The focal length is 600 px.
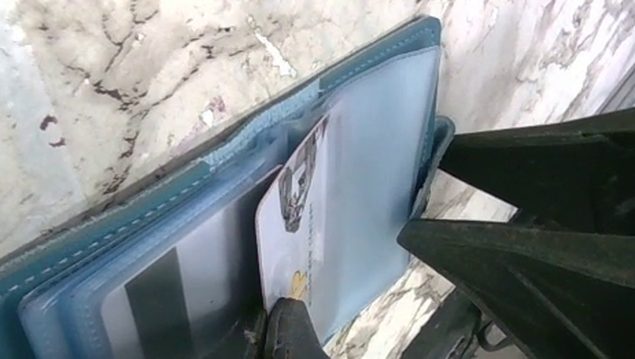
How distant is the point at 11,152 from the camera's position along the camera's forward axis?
9.2 centimetres

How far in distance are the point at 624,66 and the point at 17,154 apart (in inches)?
21.32

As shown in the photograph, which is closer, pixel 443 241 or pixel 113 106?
pixel 113 106

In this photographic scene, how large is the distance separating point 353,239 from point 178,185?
3.32 inches

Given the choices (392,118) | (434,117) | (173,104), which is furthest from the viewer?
(434,117)

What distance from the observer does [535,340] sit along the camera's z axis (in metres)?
0.195

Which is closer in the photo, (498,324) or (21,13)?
(21,13)

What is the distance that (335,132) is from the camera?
0.160 metres

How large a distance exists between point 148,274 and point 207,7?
0.052m

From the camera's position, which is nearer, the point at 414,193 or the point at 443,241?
the point at 443,241

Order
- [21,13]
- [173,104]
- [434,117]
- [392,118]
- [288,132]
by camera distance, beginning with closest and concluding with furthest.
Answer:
[21,13], [173,104], [288,132], [392,118], [434,117]

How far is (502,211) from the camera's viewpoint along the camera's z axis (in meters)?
0.344

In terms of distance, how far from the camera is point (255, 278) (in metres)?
0.141

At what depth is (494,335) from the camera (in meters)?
0.470

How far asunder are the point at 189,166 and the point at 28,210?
0.033m

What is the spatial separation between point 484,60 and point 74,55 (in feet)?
0.610

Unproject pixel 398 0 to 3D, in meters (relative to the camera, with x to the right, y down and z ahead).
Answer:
(0.022, -0.050, 0.172)

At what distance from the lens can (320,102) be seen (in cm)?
15.3

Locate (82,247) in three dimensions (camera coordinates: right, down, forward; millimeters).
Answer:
(-41, 12, 103)

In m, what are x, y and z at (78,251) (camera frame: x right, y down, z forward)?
(-0.042, 0.013, 0.102)

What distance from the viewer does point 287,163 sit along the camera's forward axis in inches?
5.24

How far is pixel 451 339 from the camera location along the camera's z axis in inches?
15.03

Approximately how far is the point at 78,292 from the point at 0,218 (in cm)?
1.7
